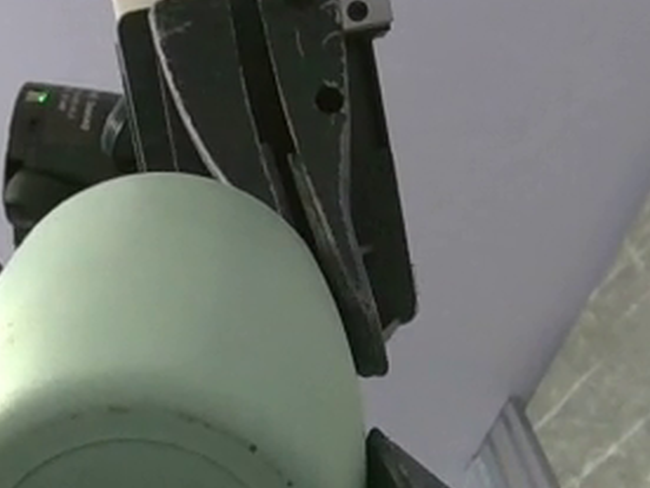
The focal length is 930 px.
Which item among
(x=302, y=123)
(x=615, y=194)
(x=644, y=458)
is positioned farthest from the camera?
(x=615, y=194)

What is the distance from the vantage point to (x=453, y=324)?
85.1cm

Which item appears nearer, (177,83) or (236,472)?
(236,472)

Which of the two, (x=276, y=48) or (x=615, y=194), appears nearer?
(x=276, y=48)

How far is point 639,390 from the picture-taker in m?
0.721

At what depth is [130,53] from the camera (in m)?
0.260

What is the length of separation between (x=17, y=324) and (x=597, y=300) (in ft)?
2.464

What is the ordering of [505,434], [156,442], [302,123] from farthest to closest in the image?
[505,434]
[302,123]
[156,442]

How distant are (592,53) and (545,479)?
1.128 feet

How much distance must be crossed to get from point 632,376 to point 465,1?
30.8cm

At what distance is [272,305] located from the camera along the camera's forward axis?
0.126 meters

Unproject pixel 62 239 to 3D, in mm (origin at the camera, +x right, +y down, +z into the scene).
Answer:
(-39, -1, 134)

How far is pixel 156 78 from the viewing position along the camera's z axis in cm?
25.8

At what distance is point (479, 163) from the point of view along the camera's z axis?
2.582ft

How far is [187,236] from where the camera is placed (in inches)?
5.20

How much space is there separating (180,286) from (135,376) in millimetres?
21

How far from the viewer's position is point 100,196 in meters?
0.148

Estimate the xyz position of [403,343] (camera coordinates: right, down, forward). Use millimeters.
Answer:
(70, 91, 859)

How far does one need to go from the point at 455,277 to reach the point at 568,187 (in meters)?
0.116

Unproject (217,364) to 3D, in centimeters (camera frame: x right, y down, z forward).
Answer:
(-1.2, 1.4, 10.6)

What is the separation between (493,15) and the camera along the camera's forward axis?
73.8 cm

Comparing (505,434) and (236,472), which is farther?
(505,434)

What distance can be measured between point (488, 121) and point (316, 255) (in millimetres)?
588
